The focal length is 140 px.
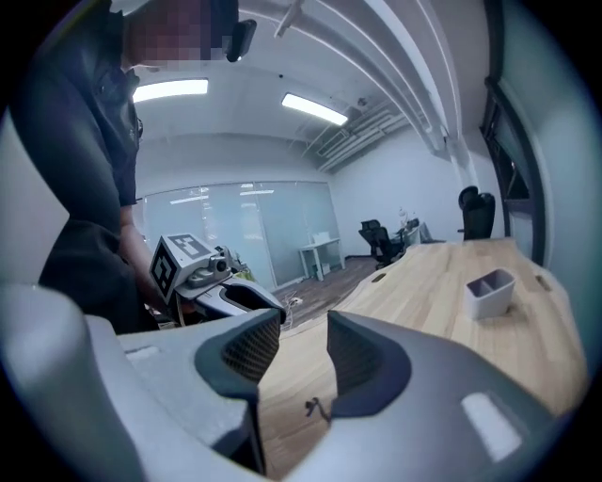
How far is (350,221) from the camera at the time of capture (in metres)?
3.834

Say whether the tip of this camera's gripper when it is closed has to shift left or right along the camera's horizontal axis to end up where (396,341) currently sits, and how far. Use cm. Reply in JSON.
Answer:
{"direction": "right", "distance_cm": 5.3}

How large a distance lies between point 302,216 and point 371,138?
8.245 ft

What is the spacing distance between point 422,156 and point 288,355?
3722 mm

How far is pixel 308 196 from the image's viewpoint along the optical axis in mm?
3666

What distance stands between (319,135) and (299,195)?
1.616 metres

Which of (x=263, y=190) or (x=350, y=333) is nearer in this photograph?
(x=350, y=333)

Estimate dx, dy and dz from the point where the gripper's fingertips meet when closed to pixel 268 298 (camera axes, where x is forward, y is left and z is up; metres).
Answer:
(0.083, 0.042, -0.032)

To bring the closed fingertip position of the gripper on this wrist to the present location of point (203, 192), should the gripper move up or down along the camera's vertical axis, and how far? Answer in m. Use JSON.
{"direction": "up", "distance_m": 0.966}

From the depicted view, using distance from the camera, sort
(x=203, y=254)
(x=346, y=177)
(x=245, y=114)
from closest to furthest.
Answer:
(x=203, y=254), (x=245, y=114), (x=346, y=177)

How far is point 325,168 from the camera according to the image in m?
3.885

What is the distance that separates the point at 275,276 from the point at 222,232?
1.414 metres

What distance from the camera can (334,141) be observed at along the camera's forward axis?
3165mm

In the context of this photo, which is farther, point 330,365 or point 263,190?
point 263,190

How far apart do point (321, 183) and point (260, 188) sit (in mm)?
1851

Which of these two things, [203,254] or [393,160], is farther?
[393,160]

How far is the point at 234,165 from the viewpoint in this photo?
2701 mm

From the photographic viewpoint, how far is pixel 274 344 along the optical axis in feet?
0.308

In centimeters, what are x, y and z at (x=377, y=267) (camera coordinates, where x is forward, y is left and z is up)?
(268.9, -154.2, -59.4)

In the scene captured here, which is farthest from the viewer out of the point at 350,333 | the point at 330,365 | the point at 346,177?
the point at 346,177

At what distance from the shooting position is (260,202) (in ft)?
9.772

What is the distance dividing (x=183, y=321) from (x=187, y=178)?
3.210 metres

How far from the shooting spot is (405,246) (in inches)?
95.35

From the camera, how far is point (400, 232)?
2315 millimetres

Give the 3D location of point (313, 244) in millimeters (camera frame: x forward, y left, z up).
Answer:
(3424, -266, -129)

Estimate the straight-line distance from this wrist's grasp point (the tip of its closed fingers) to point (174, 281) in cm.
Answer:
14.0

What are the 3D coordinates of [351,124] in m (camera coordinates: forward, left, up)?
(2.635, -1.113, 2.621)
